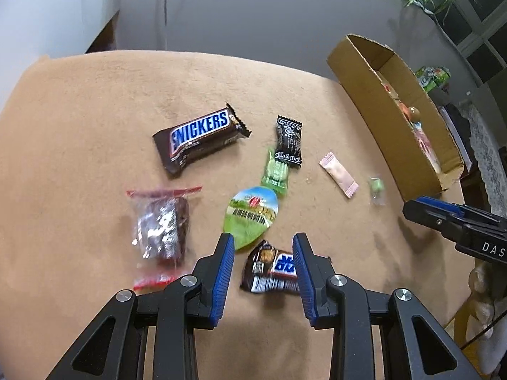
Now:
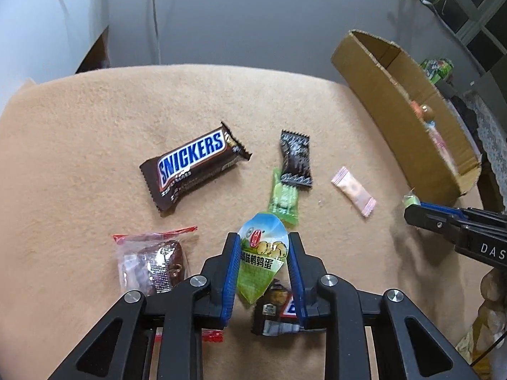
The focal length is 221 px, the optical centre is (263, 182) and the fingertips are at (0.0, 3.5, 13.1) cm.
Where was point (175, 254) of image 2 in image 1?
[180, 208]
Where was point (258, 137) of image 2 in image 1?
[257, 119]
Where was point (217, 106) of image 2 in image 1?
[222, 91]
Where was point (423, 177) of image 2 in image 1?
[405, 170]
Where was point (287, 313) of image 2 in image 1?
[274, 270]
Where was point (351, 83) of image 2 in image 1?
[343, 81]
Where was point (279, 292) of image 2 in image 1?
[267, 251]
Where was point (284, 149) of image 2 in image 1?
[279, 131]
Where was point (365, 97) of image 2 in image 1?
[355, 94]
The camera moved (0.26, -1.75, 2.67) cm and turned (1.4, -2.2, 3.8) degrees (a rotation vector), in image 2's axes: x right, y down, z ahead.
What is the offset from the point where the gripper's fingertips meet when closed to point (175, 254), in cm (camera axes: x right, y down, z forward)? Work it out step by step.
In image 1: (180, 208)
Lens distortion: too large to triangulate
Estimated depth ≈ 11.1 cm
Right of the camera ≈ -4.9 cm
Down from the camera ≈ 4.0 cm
Offset = (right, down, depth) - fingertips = (-4.9, 4.0, 11.1) - (0.0, 3.5, 13.1) = (-4.9, 0.5, -2.0) cm
Would the fingertips close on that exact spot? maybe
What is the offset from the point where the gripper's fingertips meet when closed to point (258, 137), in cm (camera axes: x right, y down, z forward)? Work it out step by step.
In image 1: (257, 119)
Lens distortion: small
Without the rotation = (257, 119) rotated by (-1.4, 2.2, -3.8) degrees = (262, 125)
Disparity in y = 125 - 137 = -12 px
Pixels from centre = 125 - 182 = -57 px
Depth = (focal length × move down - pixels from centre × move ahead) / disparity = (221 × (-1.75) - (-57) × 2.67) / (-12) = (-386.75 - (-152.19)) / (-12) = -234.56 / (-12) = 19.5 cm
Right of the camera = (x - centre x) × depth / focal length = (258 - 263) × 19.5 / 221 = -0.4 cm
Down from the camera = (y - centre y) × depth / focal length = (137 - 182) × 19.5 / 221 = -4.0 cm
Offset = (right, down, depth) - fingertips = (-0.4, -4.0, 19.5) - (0.0, 3.5, 13.1) = (-0.4, -7.5, 6.4) cm
Would the fingertips close on that exact spot? no
